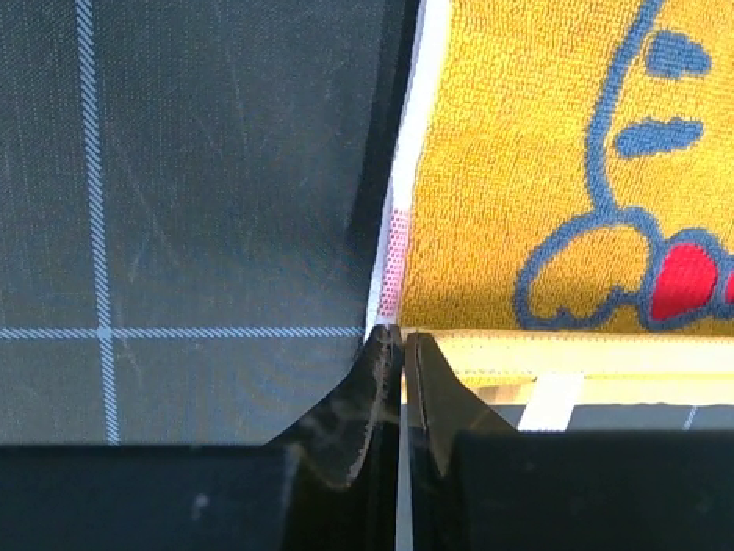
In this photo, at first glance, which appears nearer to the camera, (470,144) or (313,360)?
(470,144)

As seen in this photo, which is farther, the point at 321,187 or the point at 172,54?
the point at 321,187

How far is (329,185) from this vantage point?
6.48 inches

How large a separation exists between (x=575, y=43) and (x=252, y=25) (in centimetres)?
7.8

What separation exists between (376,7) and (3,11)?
80 mm

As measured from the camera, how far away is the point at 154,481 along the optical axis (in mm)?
34

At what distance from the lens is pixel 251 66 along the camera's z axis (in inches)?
5.83

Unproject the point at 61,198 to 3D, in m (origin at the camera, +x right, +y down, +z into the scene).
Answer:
(-0.074, -0.019, 0.154)

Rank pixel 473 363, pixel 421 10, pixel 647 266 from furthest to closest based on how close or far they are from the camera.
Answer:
1. pixel 647 266
2. pixel 473 363
3. pixel 421 10

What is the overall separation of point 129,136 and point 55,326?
56 millimetres

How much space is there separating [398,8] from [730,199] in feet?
0.375

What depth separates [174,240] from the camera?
164 mm

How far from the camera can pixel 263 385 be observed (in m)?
0.190

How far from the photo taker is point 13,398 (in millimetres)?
176

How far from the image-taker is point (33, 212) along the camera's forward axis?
6.09 inches

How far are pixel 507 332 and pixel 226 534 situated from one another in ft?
0.453

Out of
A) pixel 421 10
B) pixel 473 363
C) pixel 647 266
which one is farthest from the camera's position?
pixel 647 266

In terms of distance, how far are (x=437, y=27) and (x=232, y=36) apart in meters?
0.048

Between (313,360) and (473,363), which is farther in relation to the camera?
(313,360)

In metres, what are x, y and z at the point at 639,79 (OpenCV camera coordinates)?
(0.071, -0.052, 0.155)

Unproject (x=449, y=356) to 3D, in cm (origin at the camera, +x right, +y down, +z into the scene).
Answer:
(2.2, 2.1, 15.7)

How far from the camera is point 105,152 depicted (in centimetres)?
15.1

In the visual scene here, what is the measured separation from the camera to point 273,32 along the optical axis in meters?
0.145
